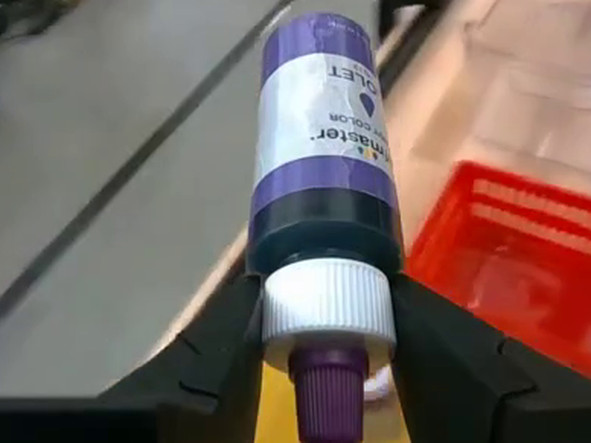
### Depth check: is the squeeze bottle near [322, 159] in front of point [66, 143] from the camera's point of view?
Yep

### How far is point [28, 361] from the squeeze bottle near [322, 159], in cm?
It's about 152.2 centimetres.

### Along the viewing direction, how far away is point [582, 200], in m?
Somewhere near 0.336 metres.

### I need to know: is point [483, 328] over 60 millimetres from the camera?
Yep

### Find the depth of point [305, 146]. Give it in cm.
Maybe 11.1 centimetres.

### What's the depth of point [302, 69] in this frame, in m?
Around 0.128 metres.

